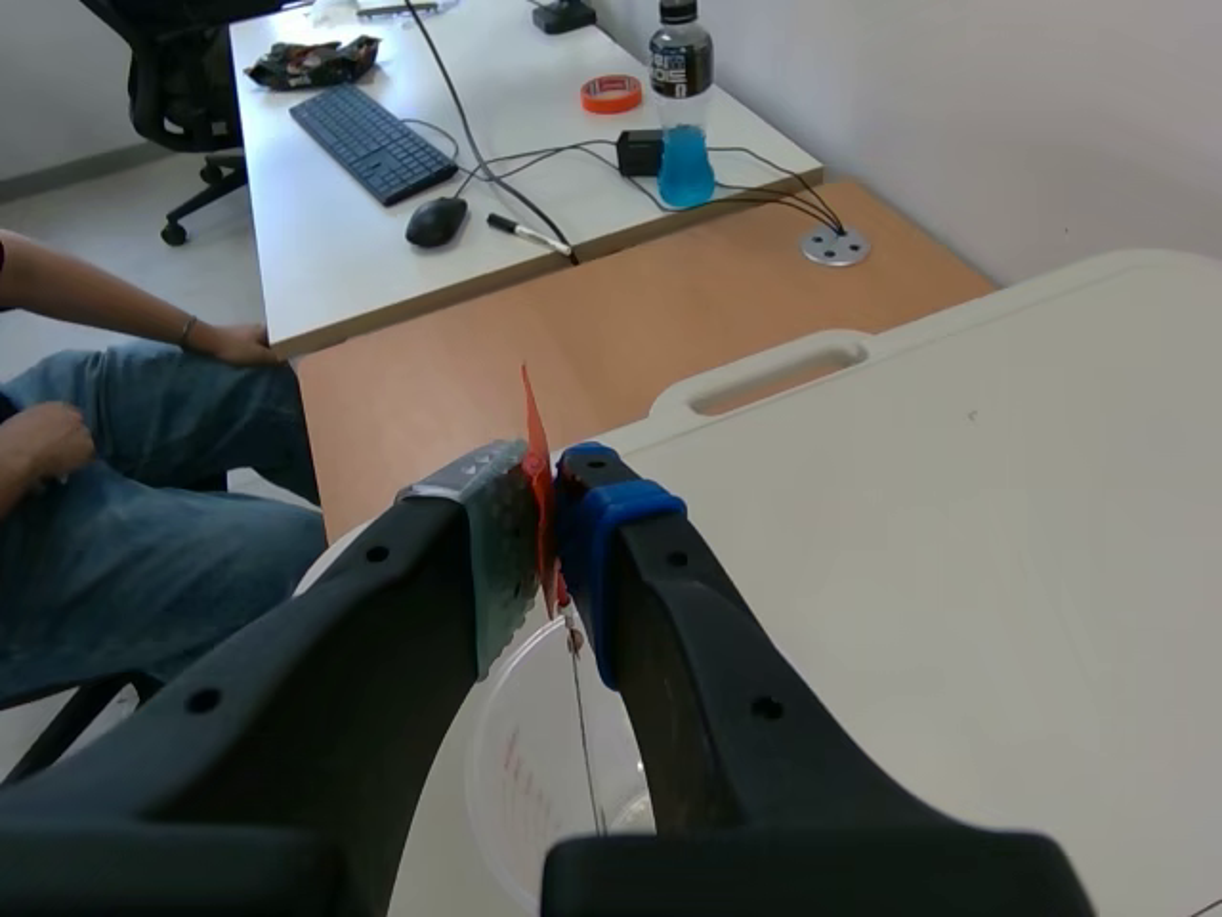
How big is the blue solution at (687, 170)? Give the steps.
Real size ≈ 8.9 cm
Edges: (687, 127), (687, 207)
Size in the image = 207 − 127 = 80 px
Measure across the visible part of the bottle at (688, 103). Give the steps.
Real size ≈ 5.5 cm
Edges: (658, 104), (708, 103)
Size in the image = √((708 − 658)² + (104 − 103)²) = 50 px
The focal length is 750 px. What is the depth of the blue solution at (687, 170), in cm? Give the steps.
Distance from the camera = focal length × real size / size in the image = 750 × 8.9 / 80 = 83.4 cm
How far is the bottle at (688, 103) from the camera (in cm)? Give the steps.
Distance from the camera = focal length × real size / size in the image = 750 × 5.5 / 50 = 82.5 cm
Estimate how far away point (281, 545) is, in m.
0.89
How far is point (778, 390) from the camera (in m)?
0.40
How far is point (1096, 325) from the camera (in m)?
0.40
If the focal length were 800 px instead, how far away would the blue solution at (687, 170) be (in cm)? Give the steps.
Distance from the camera = focal length × real size / size in the image = 800 × 8.9 / 80 = 89.0 cm
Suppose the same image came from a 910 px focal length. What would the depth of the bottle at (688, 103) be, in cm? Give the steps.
Distance from the camera = focal length × real size / size in the image = 910 × 5.5 / 50 = 100.1 cm
